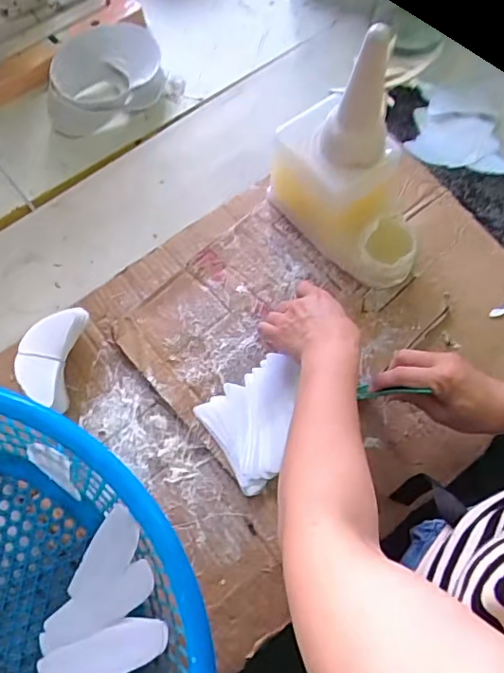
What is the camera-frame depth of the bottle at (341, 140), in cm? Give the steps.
Edges: (372, 25), (401, 283)
True size across the view ≈ 27.9 cm
Size in the image = √((401 - 372)² + (283 - 25)²) = 260 px
Focal length ≈ 540 px
Distance = focal length × true size / size in the image = 540 × 27.9 / 260 = 57.9 cm
